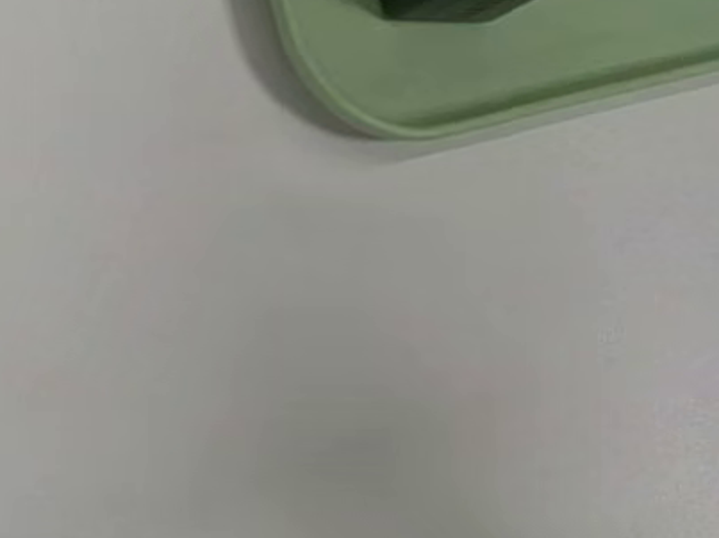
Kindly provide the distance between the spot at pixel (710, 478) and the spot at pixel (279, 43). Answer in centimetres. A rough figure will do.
17 centimetres
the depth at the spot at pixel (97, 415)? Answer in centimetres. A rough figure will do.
26 centimetres
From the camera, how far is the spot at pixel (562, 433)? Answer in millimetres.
312 millimetres
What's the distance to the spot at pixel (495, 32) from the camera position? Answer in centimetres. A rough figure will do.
31 centimetres
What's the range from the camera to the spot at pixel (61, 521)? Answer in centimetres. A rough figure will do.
25 centimetres
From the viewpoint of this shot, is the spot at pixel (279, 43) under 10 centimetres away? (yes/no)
No
